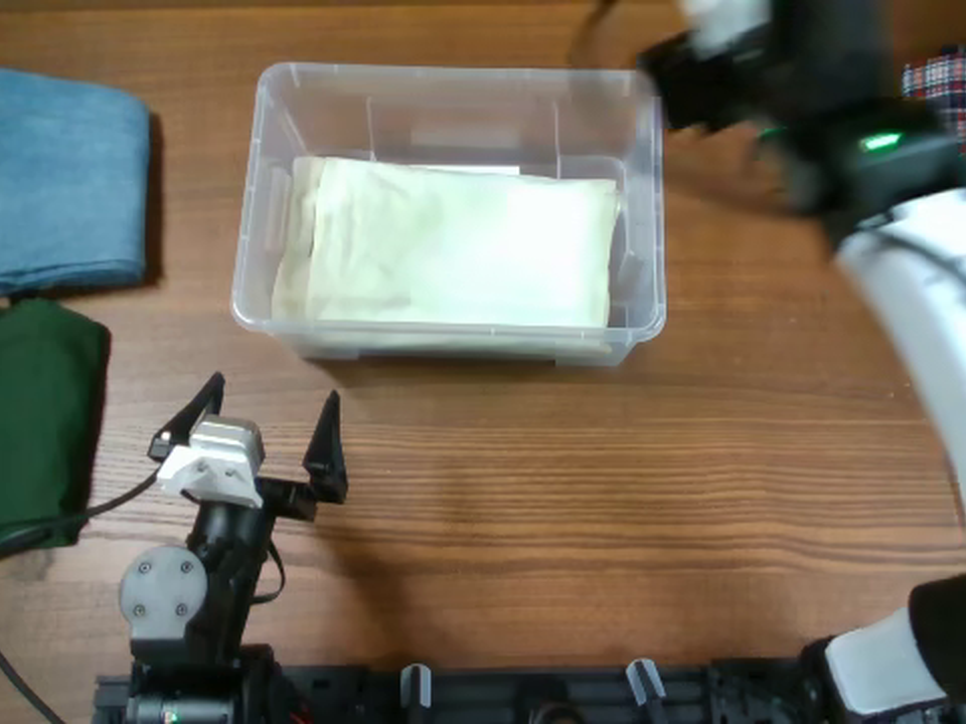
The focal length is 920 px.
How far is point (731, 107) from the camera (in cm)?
63.2
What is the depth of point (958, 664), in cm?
45.8
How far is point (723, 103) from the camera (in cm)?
62.9
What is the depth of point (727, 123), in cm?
63.9
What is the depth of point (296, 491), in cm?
68.1
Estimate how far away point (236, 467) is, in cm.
68.9
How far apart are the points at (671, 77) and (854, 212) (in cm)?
21.3
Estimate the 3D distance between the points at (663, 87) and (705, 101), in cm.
3.2
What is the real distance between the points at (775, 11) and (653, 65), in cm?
13.0
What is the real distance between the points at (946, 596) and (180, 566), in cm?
45.0
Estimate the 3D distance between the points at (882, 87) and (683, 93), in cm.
16.6
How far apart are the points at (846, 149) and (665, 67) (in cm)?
19.8
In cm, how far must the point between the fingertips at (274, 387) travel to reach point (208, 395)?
5.2
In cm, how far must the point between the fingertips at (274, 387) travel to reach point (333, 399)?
5.3
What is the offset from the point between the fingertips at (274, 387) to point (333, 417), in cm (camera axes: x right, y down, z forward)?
5.1, 2.3, -1.7
